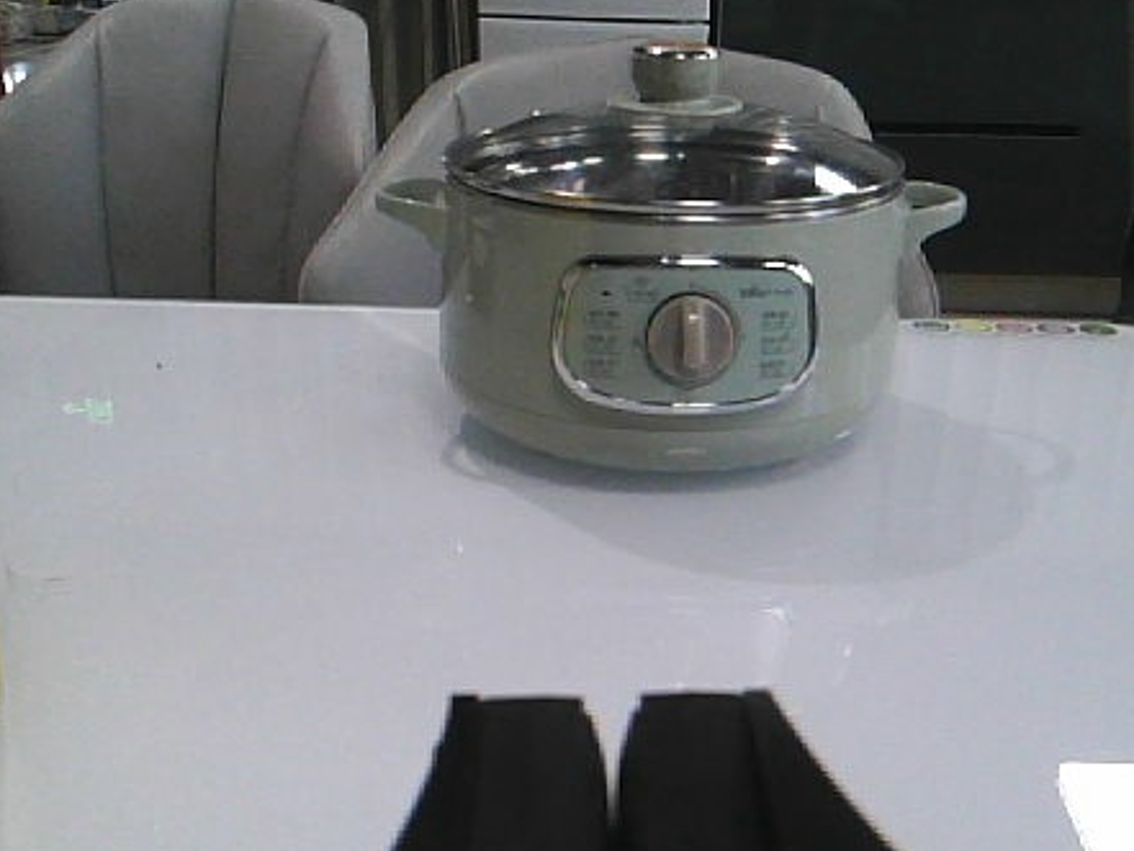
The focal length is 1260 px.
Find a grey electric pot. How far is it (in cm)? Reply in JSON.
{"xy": [672, 263], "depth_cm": 56.2}
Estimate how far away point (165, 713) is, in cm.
44.8
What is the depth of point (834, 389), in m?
0.612
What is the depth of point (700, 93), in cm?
64.4
